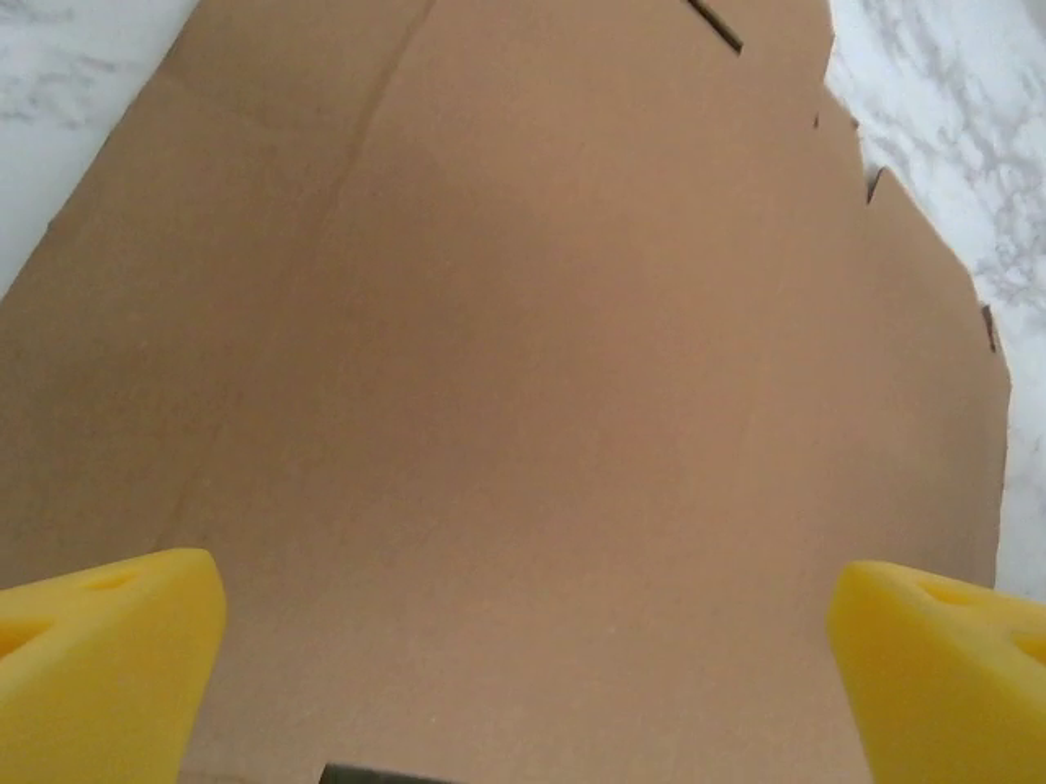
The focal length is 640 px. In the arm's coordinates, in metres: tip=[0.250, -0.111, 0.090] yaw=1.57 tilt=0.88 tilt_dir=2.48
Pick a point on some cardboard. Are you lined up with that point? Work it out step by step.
Cardboard: at (510, 327)
Spot straight below the gripper: (338, 542)
Gap right in the picture ≈ 0.050 m
Gap up in the picture ≈ 0.062 m
Picture right, in the arm's axes = (cos(yaw), sin(yaw)) = (cos(1.57), sin(1.57)) = (0.001, 1.000)
Picture up, in the arm's axes = (-sin(yaw), cos(yaw)) = (-1.000, 0.001)
Move = gap right × picture right + gap up × picture up = 0.050 × (0.001, 1.000) + 0.062 × (-1.000, 0.001) = (-0.062, 0.050) m
Goal = tip + move = (0.250, -0.111) + (-0.062, 0.050) = (0.188, -0.061) m
Length of the move = √((-0.062)² + 0.050²) = 0.080 m
Lined up (within 0.02 m)? 0.080 ≥ 0.02, so no
